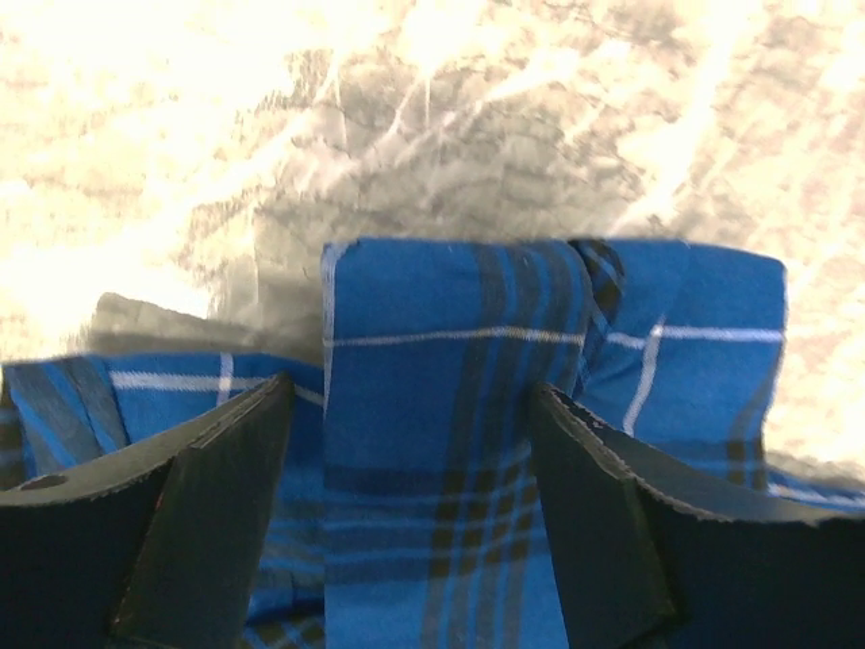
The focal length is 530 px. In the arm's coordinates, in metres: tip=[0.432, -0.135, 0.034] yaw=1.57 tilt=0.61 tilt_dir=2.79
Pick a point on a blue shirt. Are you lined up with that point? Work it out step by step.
Blue shirt: at (446, 406)
Where the gripper would land, going straight down: (409, 390)
Offset right in the picture: about 0.008 m
Offset up in the picture: about -0.001 m
Picture right, in the arm's axes = (cos(yaw), sin(yaw)) = (cos(1.57), sin(1.57)) = (0.001, 1.000)
Picture up, in the arm's axes = (-sin(yaw), cos(yaw)) = (-1.000, 0.001)
Move = offset right * picture right + offset up * picture up = 0.008 * (0.001, 1.000) + (-0.001) * (-1.000, 0.001) = (0.001, 0.008) m
Target = tip + move = (0.432, -0.135) + (0.001, 0.008) = (0.433, -0.127) m
Distance to move = sqrt(0.001^2 + 0.008^2) = 0.008 m
Lined up (within 0.02 m)? 0.008 < 0.02, so yes
